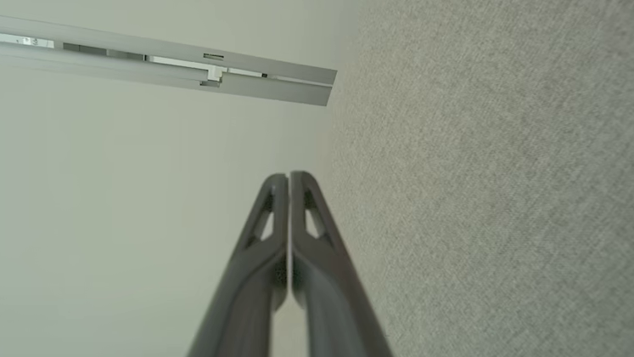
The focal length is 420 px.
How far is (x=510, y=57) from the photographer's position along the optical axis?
19.2cm

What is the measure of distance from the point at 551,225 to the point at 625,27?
74 millimetres

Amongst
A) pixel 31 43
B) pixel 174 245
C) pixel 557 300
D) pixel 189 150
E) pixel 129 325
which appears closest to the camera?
pixel 557 300

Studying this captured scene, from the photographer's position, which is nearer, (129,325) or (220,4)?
(220,4)

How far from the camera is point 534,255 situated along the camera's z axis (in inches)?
6.88

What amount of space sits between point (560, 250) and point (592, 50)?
0.073 m

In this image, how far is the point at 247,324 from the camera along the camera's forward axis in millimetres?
67

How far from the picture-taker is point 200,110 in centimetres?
77.5

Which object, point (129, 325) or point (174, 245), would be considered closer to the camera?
point (174, 245)

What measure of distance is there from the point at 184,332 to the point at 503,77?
114.1cm

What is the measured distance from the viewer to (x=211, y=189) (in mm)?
886

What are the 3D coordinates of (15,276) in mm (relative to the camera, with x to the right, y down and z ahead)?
(-709, 234, 931)

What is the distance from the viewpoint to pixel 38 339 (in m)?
1.063

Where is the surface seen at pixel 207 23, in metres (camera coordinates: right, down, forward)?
(-0.184, -0.262, 0.682)

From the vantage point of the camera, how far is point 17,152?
0.751 meters

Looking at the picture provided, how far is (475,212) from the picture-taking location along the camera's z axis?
0.206 m

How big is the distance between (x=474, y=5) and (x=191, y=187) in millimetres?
749

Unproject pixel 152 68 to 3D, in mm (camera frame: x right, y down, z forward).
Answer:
(-291, -194, 710)

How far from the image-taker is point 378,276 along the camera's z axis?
0.931 feet

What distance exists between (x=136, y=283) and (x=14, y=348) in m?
0.428

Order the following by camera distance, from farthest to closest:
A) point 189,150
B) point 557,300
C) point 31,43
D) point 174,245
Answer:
point 174,245 → point 189,150 → point 31,43 → point 557,300

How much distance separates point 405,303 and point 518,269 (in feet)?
0.280

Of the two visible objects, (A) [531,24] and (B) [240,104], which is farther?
(B) [240,104]
